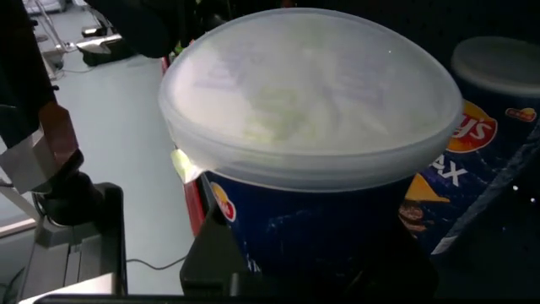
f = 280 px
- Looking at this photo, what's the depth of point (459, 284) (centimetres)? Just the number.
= 27.5
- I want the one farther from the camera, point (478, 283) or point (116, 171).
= point (116, 171)
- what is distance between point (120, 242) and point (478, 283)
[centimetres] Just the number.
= 53.4
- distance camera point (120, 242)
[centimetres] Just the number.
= 50.2
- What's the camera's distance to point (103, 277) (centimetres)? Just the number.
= 45.1
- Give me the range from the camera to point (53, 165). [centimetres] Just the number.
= 42.0
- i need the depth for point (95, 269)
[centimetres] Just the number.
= 46.0
